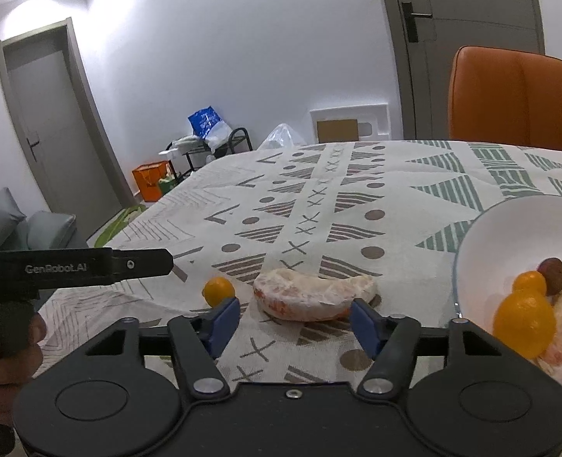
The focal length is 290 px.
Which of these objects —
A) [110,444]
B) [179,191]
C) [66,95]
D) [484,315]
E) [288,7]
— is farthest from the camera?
[66,95]

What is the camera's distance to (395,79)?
1318 millimetres

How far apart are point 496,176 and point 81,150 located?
2835mm

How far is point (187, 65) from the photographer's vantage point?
1.708 metres

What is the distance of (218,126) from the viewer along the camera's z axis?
5.932 feet

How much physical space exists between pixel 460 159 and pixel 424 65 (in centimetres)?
128.3

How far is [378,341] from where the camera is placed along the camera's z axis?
87 millimetres

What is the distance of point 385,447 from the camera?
0.037 metres

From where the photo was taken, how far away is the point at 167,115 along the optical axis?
2.018 metres

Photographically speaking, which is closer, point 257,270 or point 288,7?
point 257,270

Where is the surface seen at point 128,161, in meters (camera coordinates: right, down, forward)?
(-1.469, -0.643, 2.456)

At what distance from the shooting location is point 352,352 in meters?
0.155

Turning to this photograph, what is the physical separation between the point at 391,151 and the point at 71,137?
2.681 meters

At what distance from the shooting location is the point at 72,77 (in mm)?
1798

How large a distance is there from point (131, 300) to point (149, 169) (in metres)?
2.278

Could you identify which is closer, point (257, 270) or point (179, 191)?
point (257, 270)

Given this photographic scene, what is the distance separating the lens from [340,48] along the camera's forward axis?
1.331 m

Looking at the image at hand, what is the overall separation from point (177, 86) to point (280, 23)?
906 millimetres

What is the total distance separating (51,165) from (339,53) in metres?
2.363

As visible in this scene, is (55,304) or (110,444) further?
(55,304)

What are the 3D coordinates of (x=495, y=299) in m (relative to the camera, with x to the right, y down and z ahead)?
(0.130, 0.043, 0.136)

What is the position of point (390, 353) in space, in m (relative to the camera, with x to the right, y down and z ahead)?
(0.029, 0.033, 0.068)

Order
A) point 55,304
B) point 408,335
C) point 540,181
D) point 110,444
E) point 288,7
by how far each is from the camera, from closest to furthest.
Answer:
point 110,444
point 408,335
point 540,181
point 55,304
point 288,7
